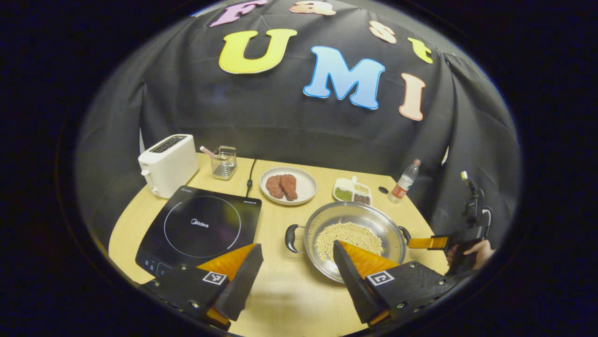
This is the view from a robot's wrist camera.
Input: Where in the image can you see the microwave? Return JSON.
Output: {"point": null}
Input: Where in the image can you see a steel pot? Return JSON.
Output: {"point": [352, 236]}
